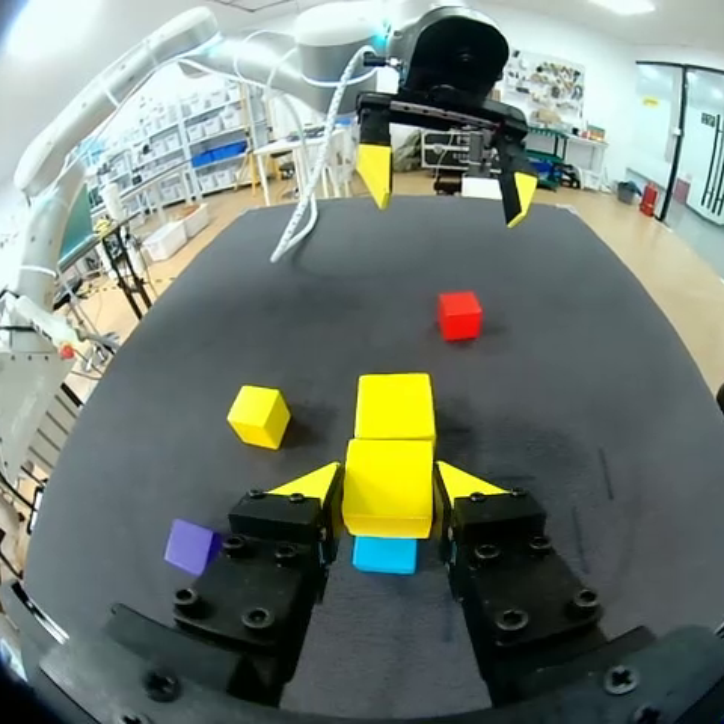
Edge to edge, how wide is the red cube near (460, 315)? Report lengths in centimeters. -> Approximately 4 centimeters.
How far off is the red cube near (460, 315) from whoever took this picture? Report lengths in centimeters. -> About 26 centimeters.
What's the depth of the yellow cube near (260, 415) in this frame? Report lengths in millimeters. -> About 188 millimeters.
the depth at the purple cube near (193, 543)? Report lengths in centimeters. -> Somewhere near 12 centimeters.
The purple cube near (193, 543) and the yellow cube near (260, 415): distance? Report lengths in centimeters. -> ~9 centimeters
